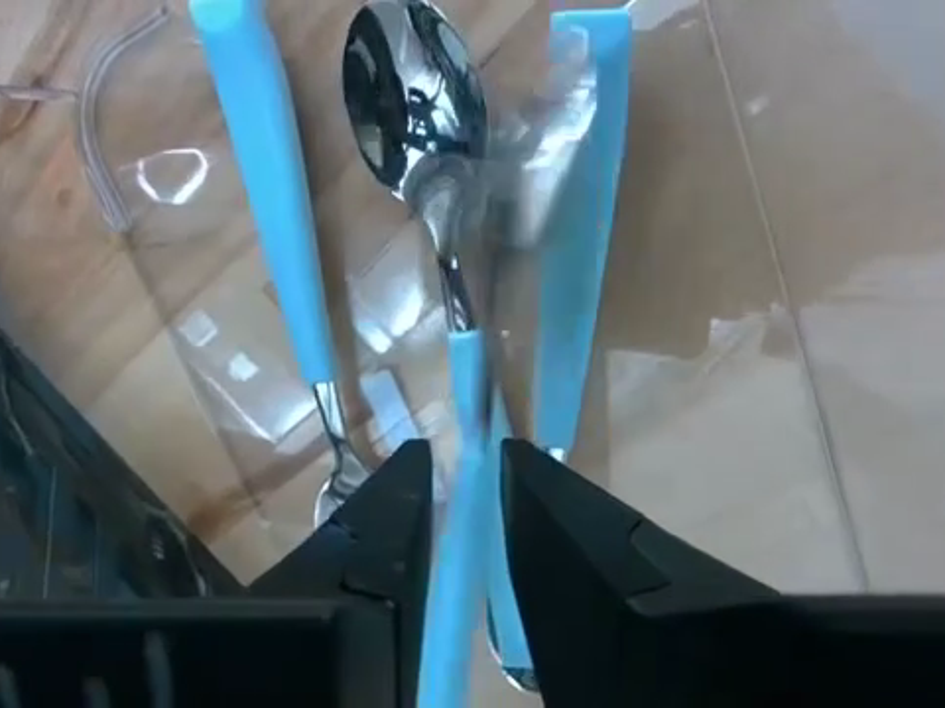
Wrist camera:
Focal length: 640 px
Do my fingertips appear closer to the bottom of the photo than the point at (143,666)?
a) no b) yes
a
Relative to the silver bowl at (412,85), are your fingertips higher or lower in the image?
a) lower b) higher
a
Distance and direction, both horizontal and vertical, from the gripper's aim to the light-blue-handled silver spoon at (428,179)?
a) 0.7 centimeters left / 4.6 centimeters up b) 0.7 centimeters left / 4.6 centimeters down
a
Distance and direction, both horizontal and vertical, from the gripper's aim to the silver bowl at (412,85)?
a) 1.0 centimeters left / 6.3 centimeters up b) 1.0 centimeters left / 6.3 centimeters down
a
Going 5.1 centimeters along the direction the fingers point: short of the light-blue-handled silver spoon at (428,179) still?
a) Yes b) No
b
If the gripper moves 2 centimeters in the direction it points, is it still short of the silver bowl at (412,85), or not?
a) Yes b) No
a
